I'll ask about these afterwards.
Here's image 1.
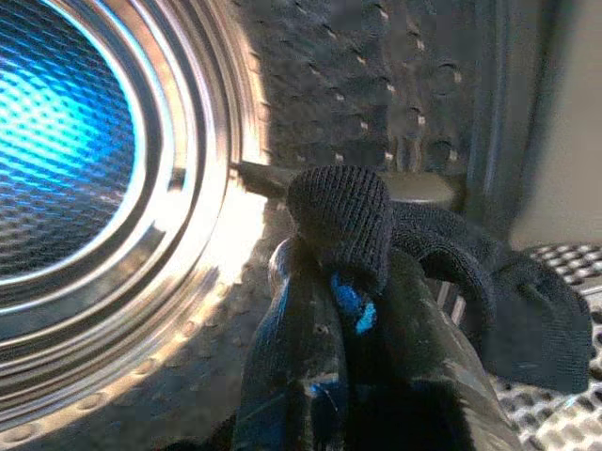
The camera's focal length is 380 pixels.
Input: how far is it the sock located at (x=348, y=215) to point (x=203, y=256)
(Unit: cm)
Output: 47.0 cm
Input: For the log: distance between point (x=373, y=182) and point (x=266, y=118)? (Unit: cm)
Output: 46.0 cm
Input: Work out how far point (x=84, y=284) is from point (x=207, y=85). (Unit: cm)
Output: 30.0 cm
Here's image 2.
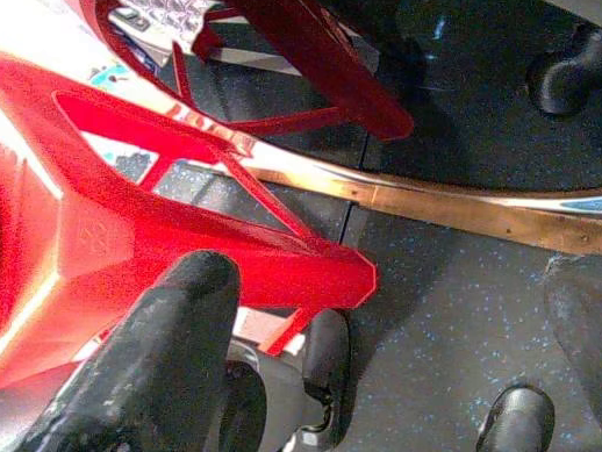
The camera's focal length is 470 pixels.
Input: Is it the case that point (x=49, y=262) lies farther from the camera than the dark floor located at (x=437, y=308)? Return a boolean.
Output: false
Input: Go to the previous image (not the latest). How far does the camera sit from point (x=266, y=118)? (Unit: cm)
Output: 51.3 cm
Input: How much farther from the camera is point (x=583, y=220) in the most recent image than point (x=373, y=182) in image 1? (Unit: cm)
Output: 54.5 cm
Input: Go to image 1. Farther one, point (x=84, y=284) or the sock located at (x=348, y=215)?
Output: point (x=84, y=284)
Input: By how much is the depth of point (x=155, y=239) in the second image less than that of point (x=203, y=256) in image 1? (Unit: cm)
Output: 16.9 cm
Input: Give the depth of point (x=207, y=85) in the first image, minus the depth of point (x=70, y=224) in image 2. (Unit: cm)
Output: 17.6 cm
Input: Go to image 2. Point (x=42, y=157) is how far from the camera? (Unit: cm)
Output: 34.2 cm
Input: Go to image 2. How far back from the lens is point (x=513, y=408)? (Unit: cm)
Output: 55.0 cm
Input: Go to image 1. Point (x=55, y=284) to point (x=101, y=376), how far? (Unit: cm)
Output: 12.9 cm
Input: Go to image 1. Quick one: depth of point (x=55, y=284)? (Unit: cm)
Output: 47.3 cm
